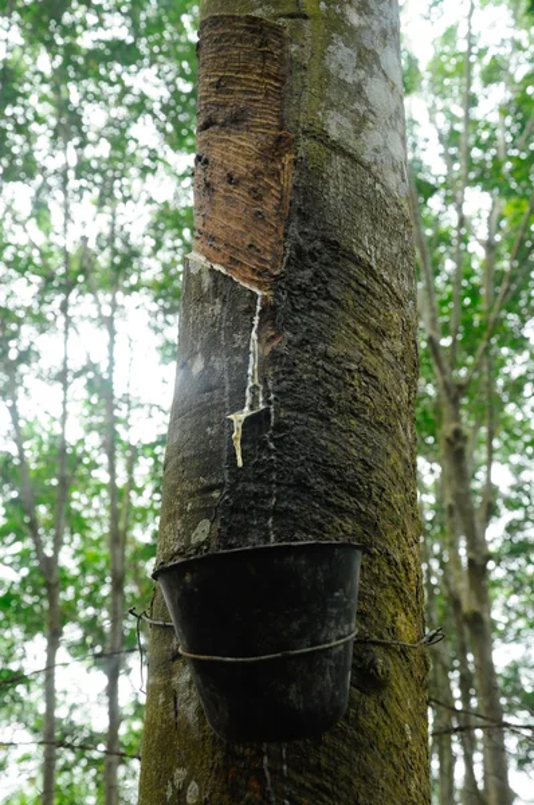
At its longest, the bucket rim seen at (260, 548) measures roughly 0.14 metres.
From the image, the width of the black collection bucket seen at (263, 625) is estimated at 0.12 metres.
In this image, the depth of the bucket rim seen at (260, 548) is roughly 0.71 metres.
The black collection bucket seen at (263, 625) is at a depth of 0.72 metres.
